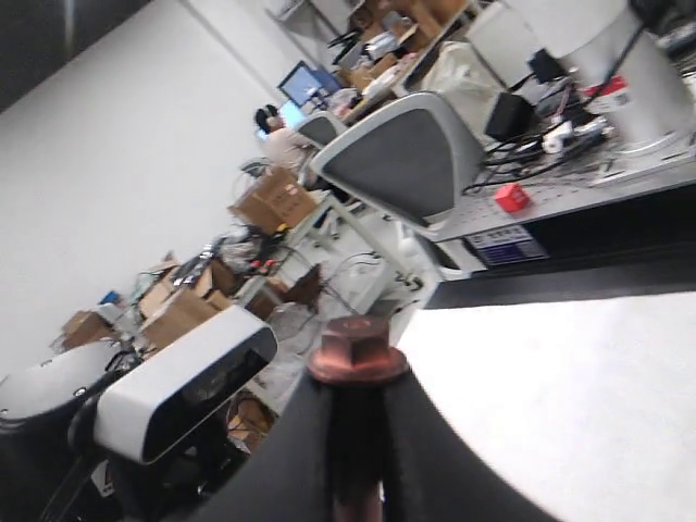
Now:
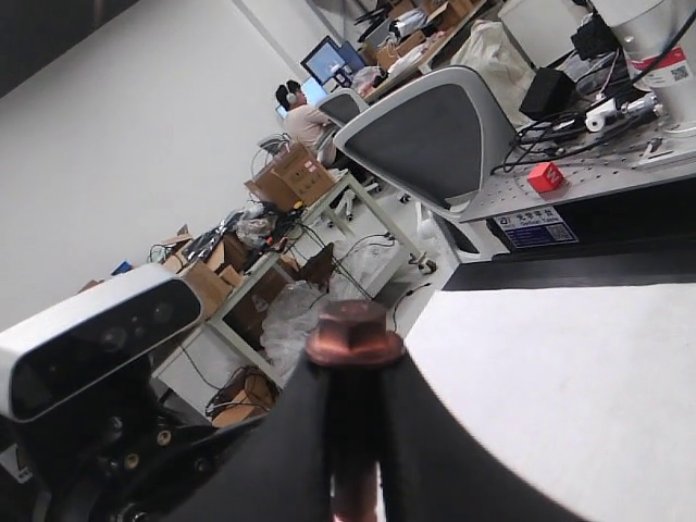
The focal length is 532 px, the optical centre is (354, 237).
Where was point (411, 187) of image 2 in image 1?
[390, 207]
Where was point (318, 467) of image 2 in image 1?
on the gripper
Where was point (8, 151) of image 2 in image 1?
out of view
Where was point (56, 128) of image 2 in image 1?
out of view
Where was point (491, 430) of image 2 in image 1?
hidden
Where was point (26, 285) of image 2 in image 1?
out of view
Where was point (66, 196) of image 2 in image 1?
out of view
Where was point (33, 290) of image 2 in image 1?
out of view
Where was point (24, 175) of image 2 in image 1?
out of view
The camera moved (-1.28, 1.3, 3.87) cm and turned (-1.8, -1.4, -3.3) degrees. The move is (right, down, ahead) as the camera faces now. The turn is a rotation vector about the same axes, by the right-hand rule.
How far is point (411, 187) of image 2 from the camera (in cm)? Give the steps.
In image 1: (390, 207)
Lens distortion: small
Corrected for the turn = (390, 207) rotated by (1.8, 1.4, 3.3) degrees = (405, 193)
Disparity in x = 405 - 411 = -6 px, too small to triangulate
Estimated depth ~ 123.3 cm
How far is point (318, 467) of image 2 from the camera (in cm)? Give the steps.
In image 1: it moves with the camera, so can't triangulate
Estimated depth ~ 8.4 cm
